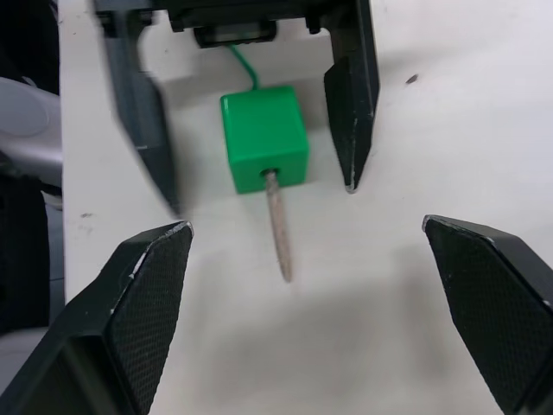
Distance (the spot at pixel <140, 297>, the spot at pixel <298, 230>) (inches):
2.8
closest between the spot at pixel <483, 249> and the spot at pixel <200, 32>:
spot at pixel <483, 249>
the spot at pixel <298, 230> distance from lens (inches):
5.1
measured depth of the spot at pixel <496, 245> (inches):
2.8
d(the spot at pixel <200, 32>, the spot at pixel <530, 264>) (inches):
5.1
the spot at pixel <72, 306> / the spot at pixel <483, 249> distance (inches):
3.3
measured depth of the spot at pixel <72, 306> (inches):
2.4
